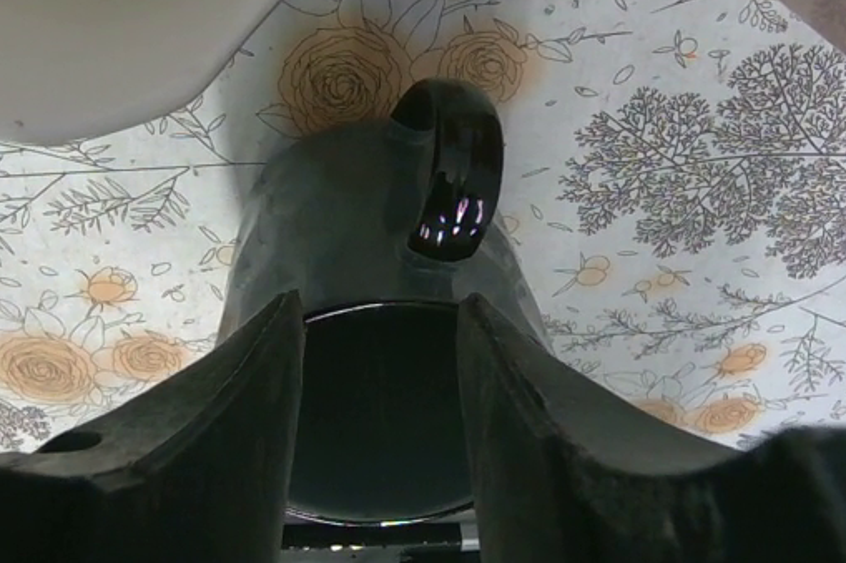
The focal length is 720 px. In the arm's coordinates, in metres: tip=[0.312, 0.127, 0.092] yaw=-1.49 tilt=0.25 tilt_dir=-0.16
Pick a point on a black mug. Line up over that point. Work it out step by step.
Black mug: at (373, 234)
Where the gripper would land: (375, 263)
Gap right in the image ≈ 0.001 m
Gap up in the image ≈ -0.001 m
Image right, in the arm's axes = (cos(yaw), sin(yaw)) = (cos(-1.49), sin(-1.49)) = (0.081, -0.997)
Image up, in the arm's axes = (-sin(yaw), cos(yaw)) = (0.997, 0.081)
Move = gap right × image right + gap up × image up = 0.001 × (0.081, -0.997) + (-0.001) × (0.997, 0.081) = (-0.001, -0.001) m
Target = tip + move = (0.312, 0.127) + (-0.001, -0.001) = (0.311, 0.126) m
Length of the move = √((-0.001)² + (-0.001)²) = 0.001 m
Lined up before moving (within 0.02 m)? 0.001 < 0.02, so yes
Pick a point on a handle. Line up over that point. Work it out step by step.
Handle: at (441, 107)
Where the gripper would land: (375, 263)
Gap right in the image ≈ 0.016 m
Gap up in the image ≈ 0.031 m
Image right, in the arm's axes = (cos(yaw), sin(yaw)) = (cos(-1.49), sin(-1.49)) = (0.081, -0.997)
Image up, in the arm's axes = (-sin(yaw), cos(yaw)) = (0.997, 0.081)
Move = gap right × image right + gap up × image up = 0.016 × (0.081, -0.997) + 0.031 × (0.997, 0.081) = (0.032, -0.013) m
Target = tip + move = (0.312, 0.127) + (0.032, -0.013) = (0.344, 0.114) m
Length of the move = √(0.032² + (-0.013)²) = 0.035 m
Lined up before moving (within 0.02 m)? 0.035 ≥ 0.02, so no
